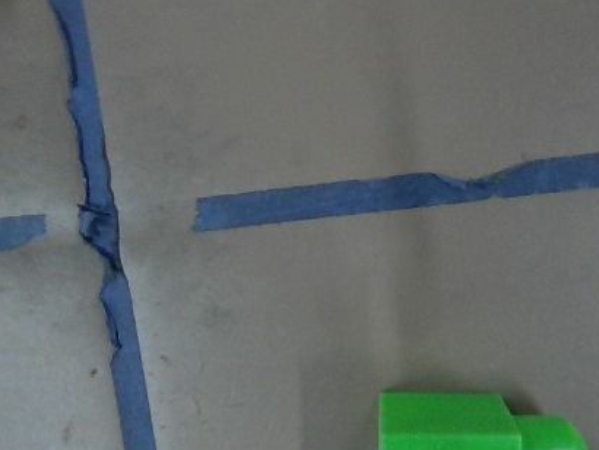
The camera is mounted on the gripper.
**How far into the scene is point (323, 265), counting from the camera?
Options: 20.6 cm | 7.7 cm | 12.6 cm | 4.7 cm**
20.6 cm

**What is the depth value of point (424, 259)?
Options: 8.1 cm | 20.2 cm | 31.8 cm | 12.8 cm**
20.2 cm

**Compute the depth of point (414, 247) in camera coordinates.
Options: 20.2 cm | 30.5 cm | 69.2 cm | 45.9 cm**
20.2 cm

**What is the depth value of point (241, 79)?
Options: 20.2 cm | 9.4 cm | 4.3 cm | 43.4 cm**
20.2 cm

